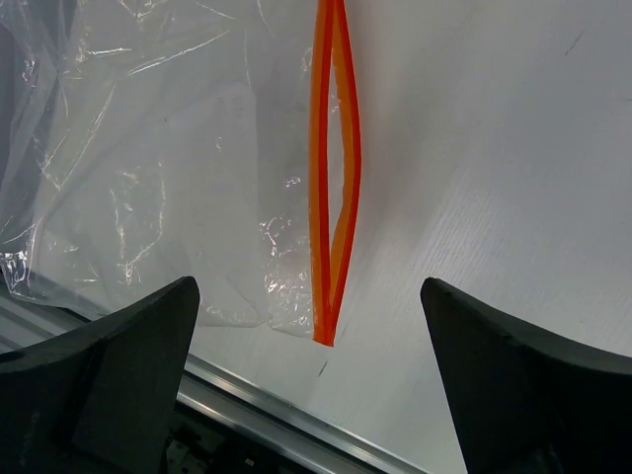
Question: Determine whether the zip-top bag at (148, 168) is located at a distance greater than 0.15 m from the camera.
Answer: Yes

Question: From where this photo was taken, how far away is pixel (183, 146) in m?
Answer: About 0.291 m

Question: closest to cam between pixel (182, 15) and pixel (261, 359)?
Answer: Pixel (182, 15)

Question: Quick one: depth of pixel (440, 120) in m?
Answer: About 0.252 m

Question: What's the distance from my viewpoint to pixel (251, 316) in m?
Answer: About 0.308 m

Question: What is the distance between the camera and pixel (483, 183) in m?
Answer: About 0.254 m

Question: Straight-line distance, pixel (483, 183) to pixel (182, 15) in m?
Answer: About 0.241 m

Question: how far pixel (115, 307) from the zip-top bag at (148, 168)
I need it in m.
Answer: About 0.128 m

